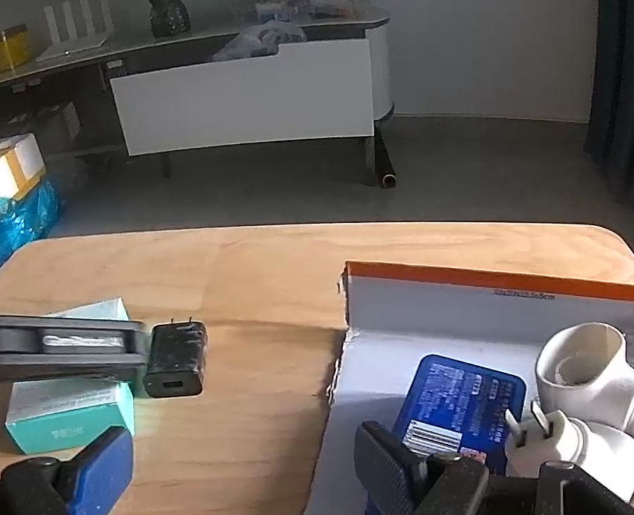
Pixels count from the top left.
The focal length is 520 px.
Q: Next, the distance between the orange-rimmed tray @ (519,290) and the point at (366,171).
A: It's about 114.6 centimeters.
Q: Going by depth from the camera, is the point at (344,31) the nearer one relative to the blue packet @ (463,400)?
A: no
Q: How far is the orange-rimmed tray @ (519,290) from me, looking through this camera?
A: It's 28.8 centimeters away.
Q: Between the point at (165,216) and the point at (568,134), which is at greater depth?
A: That would be the point at (568,134).
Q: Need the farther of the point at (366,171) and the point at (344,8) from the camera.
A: The point at (366,171) is farther.
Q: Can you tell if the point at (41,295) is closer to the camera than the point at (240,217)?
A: yes
